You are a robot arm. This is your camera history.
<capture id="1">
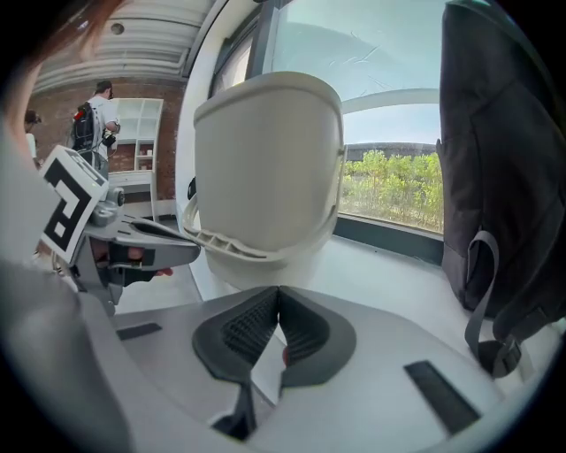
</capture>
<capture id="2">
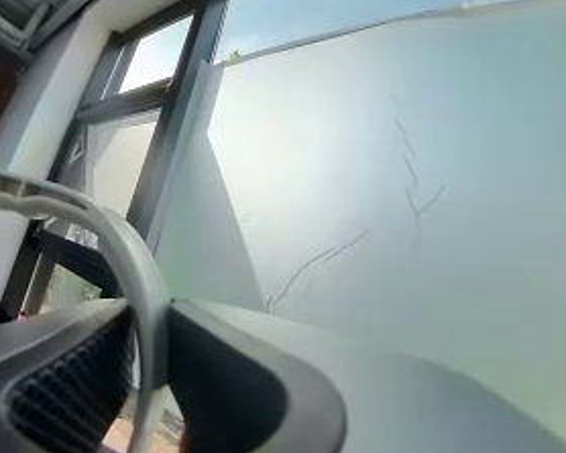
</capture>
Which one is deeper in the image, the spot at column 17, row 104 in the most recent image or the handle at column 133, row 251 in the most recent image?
The spot at column 17, row 104 in the most recent image
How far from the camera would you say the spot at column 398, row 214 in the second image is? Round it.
0.76m
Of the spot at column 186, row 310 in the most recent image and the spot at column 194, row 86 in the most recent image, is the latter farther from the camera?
Yes
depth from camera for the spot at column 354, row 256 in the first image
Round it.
0.25m
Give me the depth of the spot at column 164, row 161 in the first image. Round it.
1.59m
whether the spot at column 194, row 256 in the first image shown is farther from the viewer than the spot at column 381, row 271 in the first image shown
No
